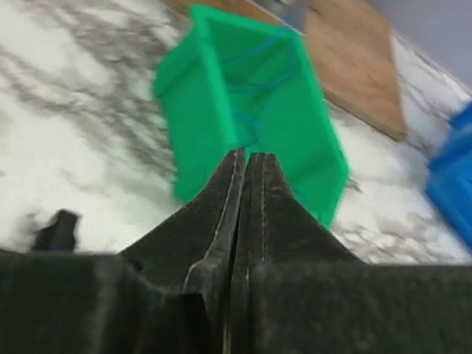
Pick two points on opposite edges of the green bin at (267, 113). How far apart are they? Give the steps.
Physical span ≈ 14.8 cm
Edge pixels: (156, 96), (333, 127)
Span in the image = √((333 - 156)² + (127 - 96)²) = 180 px
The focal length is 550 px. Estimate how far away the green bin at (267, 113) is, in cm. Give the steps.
Distance from the camera = focal length × physical span / span in the image = 550 × 14.8 / 180 = 45.2 cm
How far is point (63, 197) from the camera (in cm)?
35.5
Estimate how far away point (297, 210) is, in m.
0.099
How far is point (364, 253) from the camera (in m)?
0.523
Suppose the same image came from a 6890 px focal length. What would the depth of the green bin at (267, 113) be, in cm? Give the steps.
Distance from the camera = focal length × physical span / span in the image = 6890 × 14.8 / 180 = 566.5 cm
